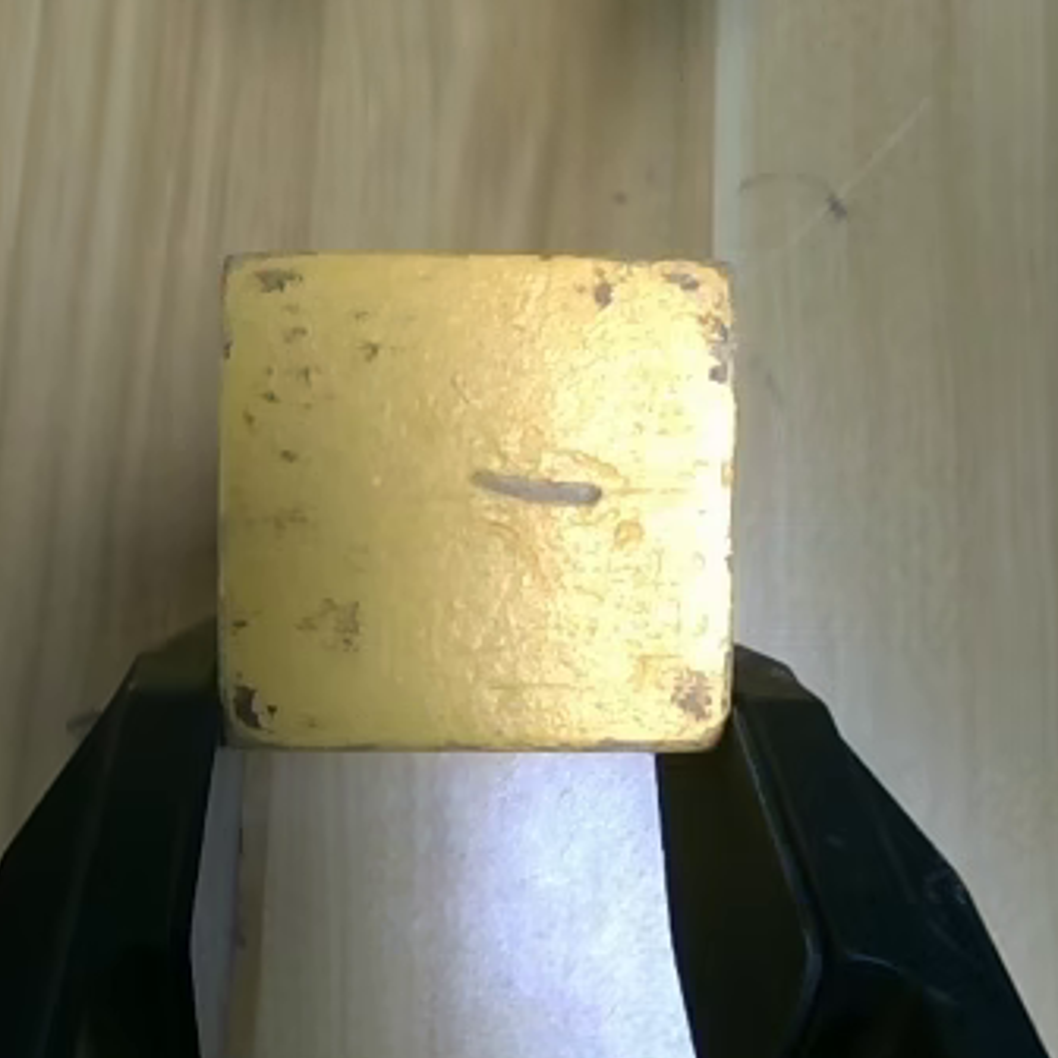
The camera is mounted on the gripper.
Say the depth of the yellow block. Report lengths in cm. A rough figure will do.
10 centimetres.
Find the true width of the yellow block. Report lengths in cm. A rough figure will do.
4 centimetres.
